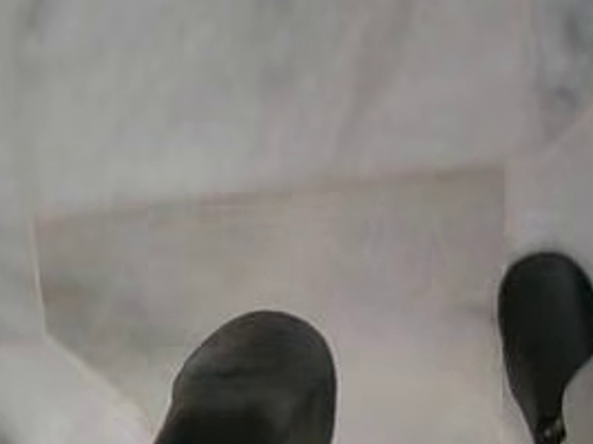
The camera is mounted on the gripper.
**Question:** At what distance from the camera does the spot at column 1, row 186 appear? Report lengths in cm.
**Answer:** 68.1 cm

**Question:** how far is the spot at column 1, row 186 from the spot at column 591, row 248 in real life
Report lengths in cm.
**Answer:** 42.1 cm

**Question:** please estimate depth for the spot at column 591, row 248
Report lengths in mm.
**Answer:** 580 mm

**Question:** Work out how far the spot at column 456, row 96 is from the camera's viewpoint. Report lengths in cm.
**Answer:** 60.5 cm

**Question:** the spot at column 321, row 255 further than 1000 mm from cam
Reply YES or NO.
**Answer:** NO

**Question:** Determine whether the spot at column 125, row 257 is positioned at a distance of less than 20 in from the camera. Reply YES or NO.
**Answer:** NO

